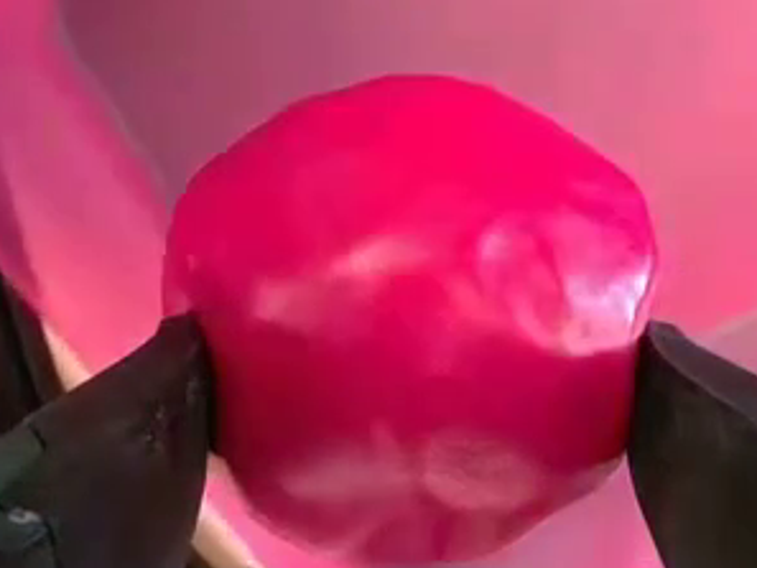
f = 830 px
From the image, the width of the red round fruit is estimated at 0.049 m.
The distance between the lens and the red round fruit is 0.085 m.
